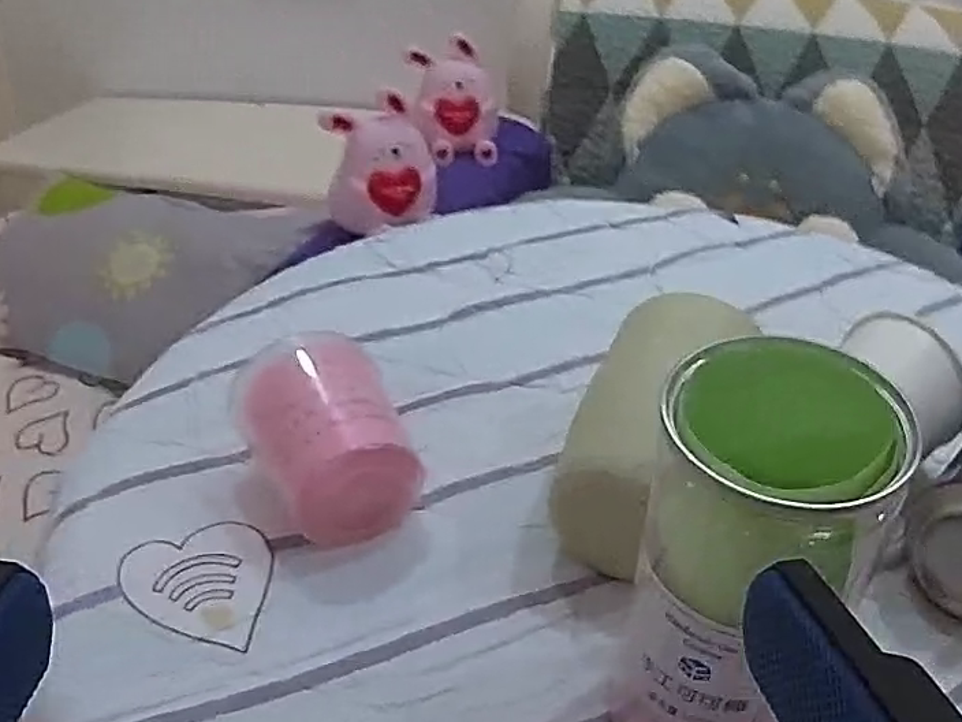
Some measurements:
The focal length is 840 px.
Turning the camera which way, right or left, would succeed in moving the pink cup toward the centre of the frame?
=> left
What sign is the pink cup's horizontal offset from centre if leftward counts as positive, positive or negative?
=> positive
